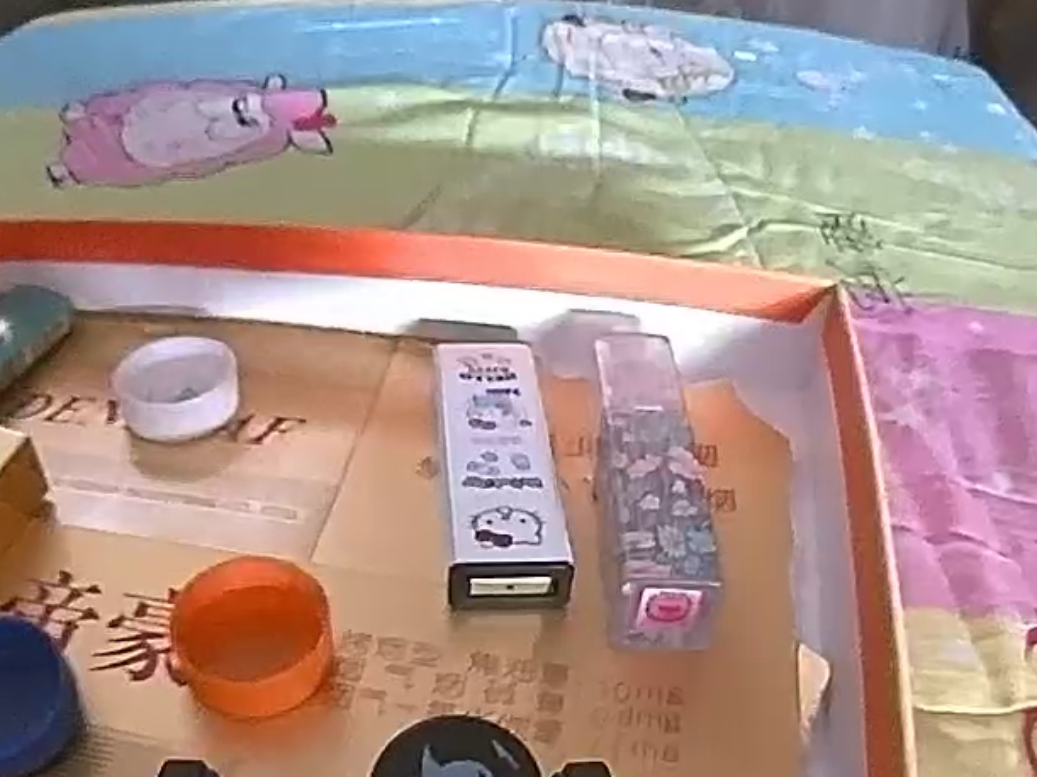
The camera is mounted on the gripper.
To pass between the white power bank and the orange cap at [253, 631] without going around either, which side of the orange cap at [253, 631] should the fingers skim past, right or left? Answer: right
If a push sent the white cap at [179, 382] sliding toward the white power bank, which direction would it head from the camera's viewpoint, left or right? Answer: right
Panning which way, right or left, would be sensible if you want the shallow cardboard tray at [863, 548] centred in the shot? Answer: right
